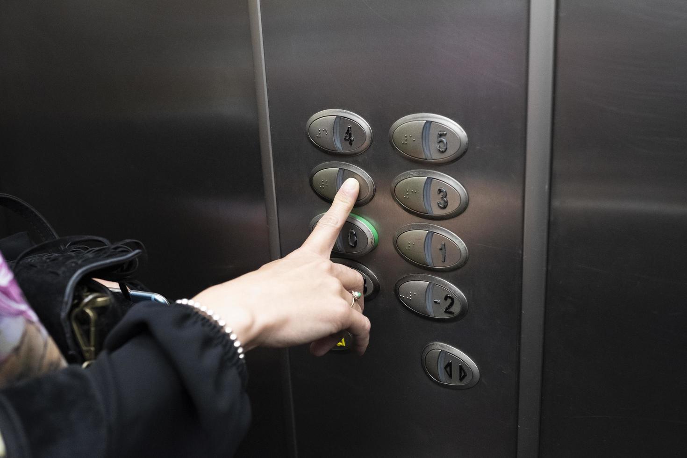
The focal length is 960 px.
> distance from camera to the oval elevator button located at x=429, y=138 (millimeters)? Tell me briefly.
I'd estimate 820 mm.
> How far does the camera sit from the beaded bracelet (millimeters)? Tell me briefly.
I'd estimate 703 mm.
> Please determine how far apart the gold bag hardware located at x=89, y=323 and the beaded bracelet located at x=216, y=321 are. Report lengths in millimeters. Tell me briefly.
Around 97 mm, point to point.
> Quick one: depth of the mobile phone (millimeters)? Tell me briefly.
I'd say 821 mm.
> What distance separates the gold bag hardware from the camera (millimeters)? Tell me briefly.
It's 718 mm away.
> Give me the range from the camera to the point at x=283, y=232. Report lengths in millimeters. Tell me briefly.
Looks like 963 mm.
